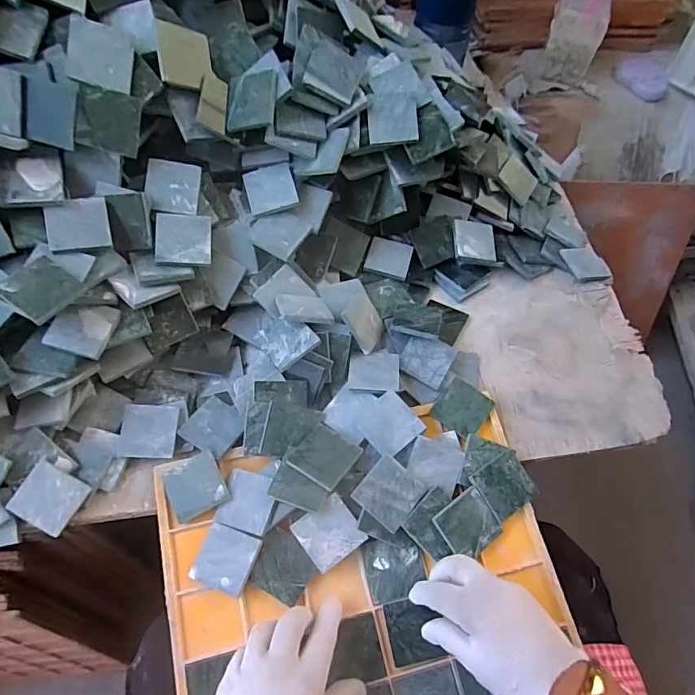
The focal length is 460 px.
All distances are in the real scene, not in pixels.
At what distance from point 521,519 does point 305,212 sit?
367mm

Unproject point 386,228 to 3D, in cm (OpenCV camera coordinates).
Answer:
(4.8, -13.8, 57.5)

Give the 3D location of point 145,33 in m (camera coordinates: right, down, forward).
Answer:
(-0.176, -0.271, 0.455)

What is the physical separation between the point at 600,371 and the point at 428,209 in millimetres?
271

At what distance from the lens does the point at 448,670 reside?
34.1 centimetres

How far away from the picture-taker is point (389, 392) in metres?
0.430

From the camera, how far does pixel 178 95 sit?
472mm

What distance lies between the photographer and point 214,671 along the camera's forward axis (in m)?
0.350

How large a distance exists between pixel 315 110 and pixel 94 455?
39.3 cm

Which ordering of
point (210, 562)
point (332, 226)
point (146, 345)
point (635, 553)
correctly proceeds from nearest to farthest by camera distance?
point (210, 562), point (146, 345), point (332, 226), point (635, 553)

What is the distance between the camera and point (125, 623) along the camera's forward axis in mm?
673

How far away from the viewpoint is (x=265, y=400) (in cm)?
43.2

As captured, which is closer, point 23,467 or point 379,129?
point 23,467

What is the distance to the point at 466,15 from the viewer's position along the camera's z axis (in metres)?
0.719

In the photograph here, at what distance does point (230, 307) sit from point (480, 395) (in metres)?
0.275

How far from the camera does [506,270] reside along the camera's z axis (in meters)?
0.563

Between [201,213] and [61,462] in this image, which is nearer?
[61,462]

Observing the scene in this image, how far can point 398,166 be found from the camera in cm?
50.0

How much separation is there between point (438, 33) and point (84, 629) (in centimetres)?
100.5

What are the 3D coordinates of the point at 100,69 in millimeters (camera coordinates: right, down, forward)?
(-211, -235, 442)

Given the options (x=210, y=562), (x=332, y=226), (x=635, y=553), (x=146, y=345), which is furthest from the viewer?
(x=635, y=553)

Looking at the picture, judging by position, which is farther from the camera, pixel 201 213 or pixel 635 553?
pixel 635 553

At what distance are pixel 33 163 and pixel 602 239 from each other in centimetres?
90.9
